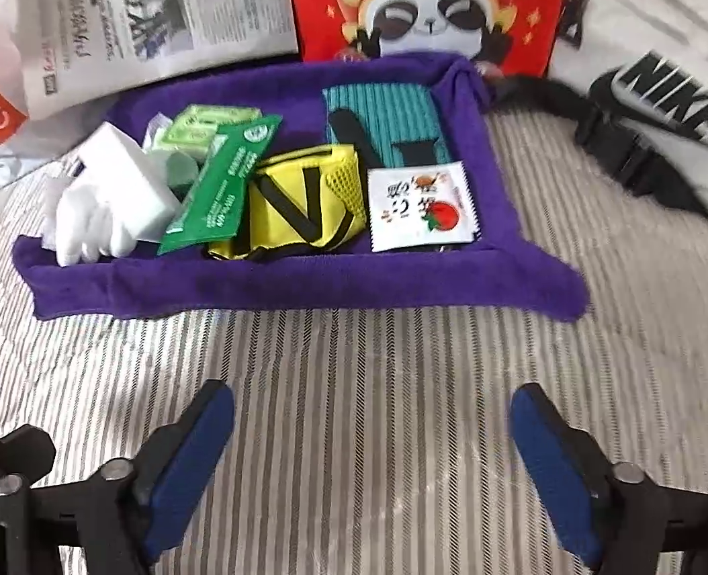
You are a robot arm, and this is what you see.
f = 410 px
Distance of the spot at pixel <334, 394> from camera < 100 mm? No
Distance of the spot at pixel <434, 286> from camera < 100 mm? No
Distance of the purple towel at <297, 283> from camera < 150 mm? No
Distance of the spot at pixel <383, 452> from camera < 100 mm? No
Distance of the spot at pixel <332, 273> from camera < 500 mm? Yes
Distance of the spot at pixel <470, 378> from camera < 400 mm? Yes
